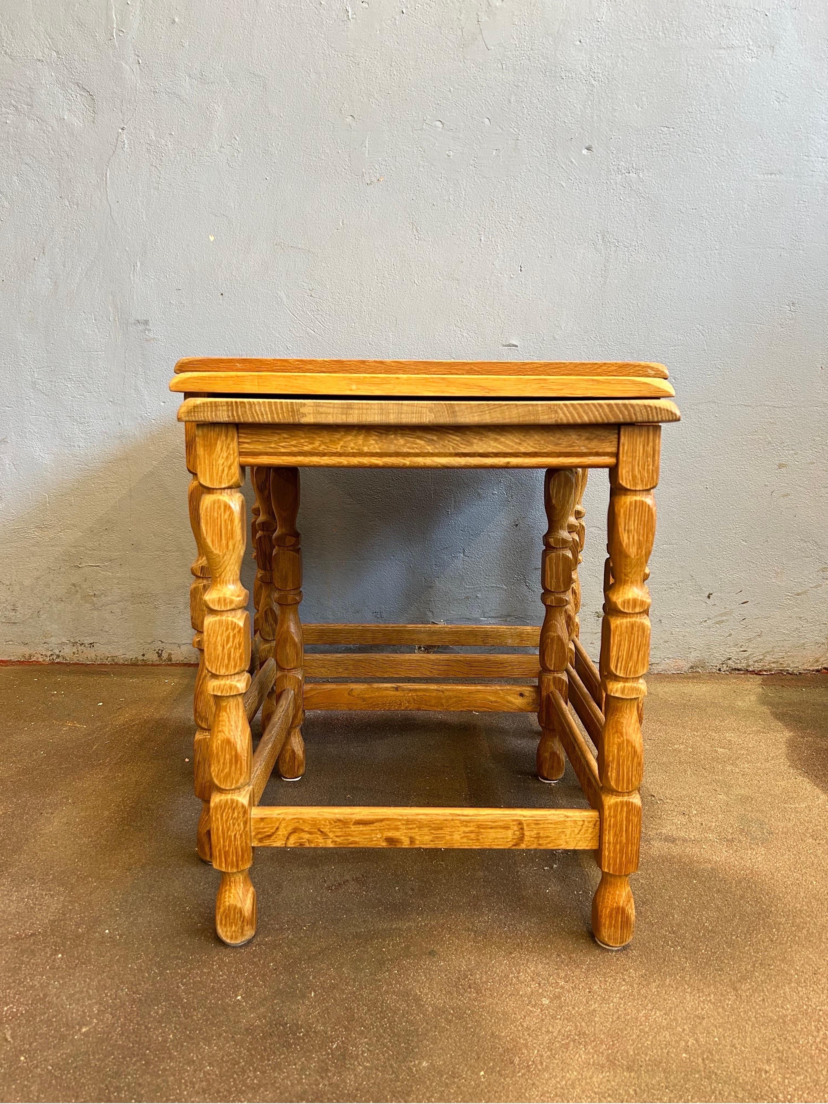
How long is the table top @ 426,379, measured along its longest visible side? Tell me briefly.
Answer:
Maybe 16.6 inches.
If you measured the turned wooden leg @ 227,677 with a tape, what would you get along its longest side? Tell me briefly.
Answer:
Around 18.0 inches, longest side.
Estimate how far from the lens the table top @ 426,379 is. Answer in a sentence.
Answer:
Its depth is about 28.7 inches.
